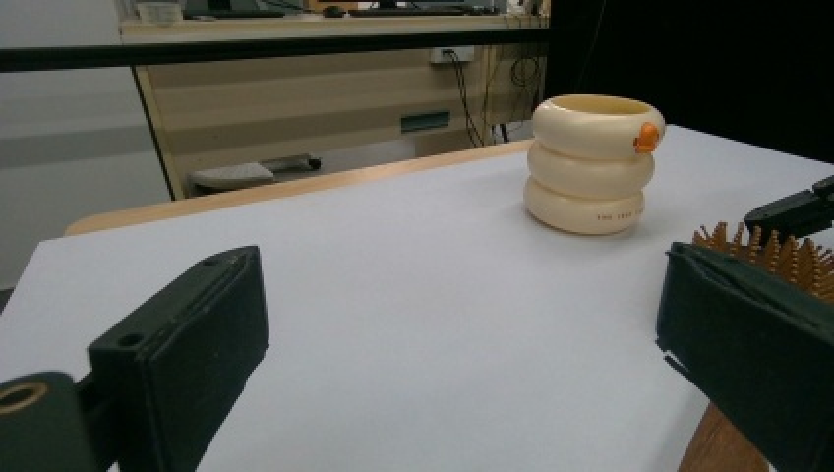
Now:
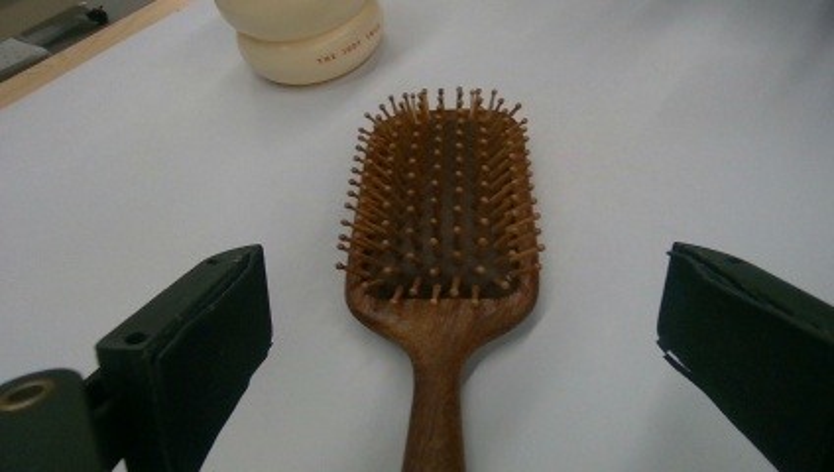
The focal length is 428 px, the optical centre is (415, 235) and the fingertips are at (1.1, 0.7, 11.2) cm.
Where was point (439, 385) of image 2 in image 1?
out of view
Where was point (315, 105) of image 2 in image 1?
[581, 247]
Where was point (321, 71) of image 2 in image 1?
[592, 226]
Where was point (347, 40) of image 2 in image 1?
[620, 209]
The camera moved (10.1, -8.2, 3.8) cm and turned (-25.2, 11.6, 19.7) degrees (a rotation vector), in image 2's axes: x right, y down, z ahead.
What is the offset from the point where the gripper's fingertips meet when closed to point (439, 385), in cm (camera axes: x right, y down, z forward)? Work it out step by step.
In image 1: out of view, so can't triangulate
Estimated depth ≈ 15.3 cm
Right of the camera = (x − centre x) × depth ÷ focal length = (439 − 415) × 15.3 ÷ 428 = 0.9 cm
Down from the camera = (y − centre y) × depth ÷ focal length = (385 − 235) × 15.3 ÷ 428 = 5.4 cm
Offset = (right, down, depth) − fingertips = (0.9, 5.4, 15.3) − (1.1, 0.7, 11.2) = (-0.2, 4.7, 4.1) cm
If I closed now, would that point be between the fingertips? no
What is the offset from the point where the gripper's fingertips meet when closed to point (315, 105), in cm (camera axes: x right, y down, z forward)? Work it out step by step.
In image 1: (581, 247)
Lens distortion: small
Corrected for the turn = (581, 247) rotated by (25.2, -11.6, -19.7) degrees = (461, 9)
Parallax in x = 461 − 315 = 146 px
Pixels from centre = 461 − 415 = 46 px
Depth = (focal length × move right − pixels from centre × move ahead) ÷ parallax = (428 × 10.1 − 46 × 3.8) ÷ 146 = (4322.8 − 174.8) ÷ 146 = 4148 ÷ 146 = 28.4 cm
Right of the camera = (x − centre x) × depth ÷ focal length = (315 − 415) × 28.4 ÷ 428 = -6.6 cm
Down from the camera = (y − centre y) × depth ÷ focal length = (105 − 235) × 28.4 ÷ 428 = -8.6 cm
Offset = (right, down, depth) − fingertips = (-6.6, -8.6, 28.4) − (1.1, 0.7, 11.2) = (-7.7, -9.3, 17.2) cm
If I closed now, would that point be between the fingertips? no
